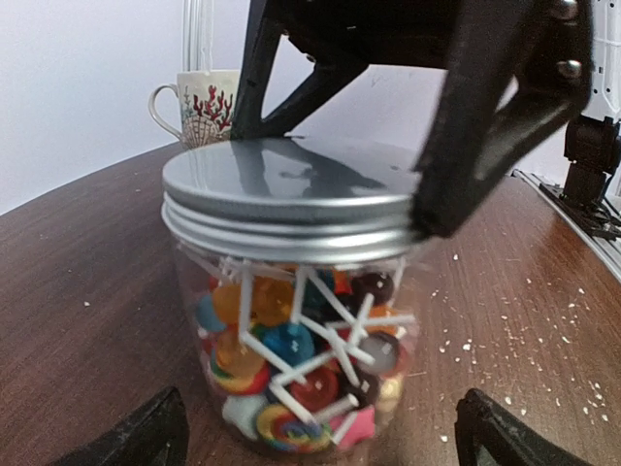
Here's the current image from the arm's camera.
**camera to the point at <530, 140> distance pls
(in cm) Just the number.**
7.4

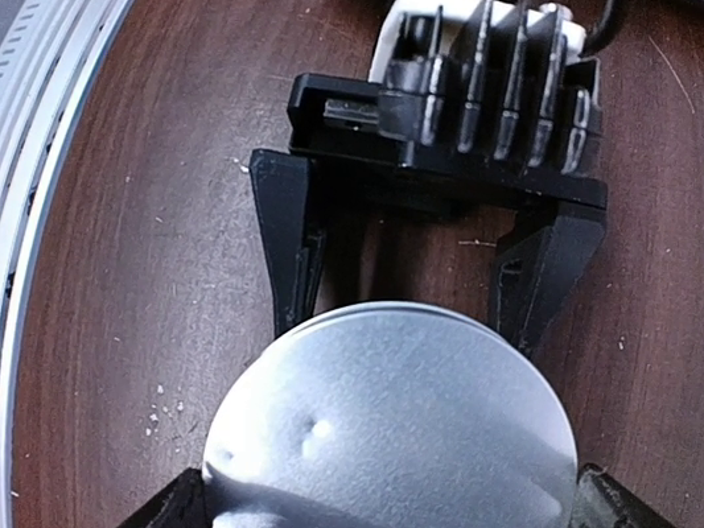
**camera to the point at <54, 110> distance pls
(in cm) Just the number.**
23.9

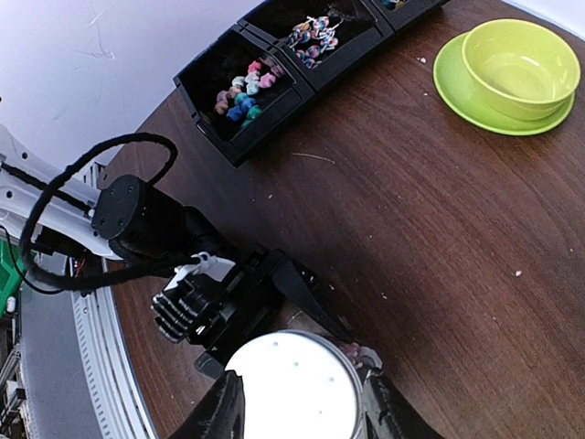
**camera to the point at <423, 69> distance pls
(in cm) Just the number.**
30.4

